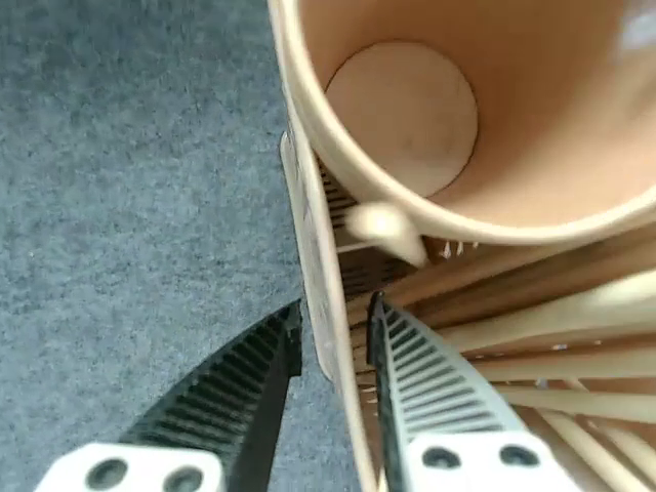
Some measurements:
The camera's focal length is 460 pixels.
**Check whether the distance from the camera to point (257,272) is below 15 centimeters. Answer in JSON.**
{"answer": false}

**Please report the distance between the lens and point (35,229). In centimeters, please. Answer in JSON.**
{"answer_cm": 23.1}

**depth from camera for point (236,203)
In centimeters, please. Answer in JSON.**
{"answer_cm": 24.3}

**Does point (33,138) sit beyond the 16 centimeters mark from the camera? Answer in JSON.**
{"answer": true}

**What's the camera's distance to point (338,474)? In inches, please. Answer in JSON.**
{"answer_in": 9.5}

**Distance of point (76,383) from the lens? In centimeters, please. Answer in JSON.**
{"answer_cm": 23.0}

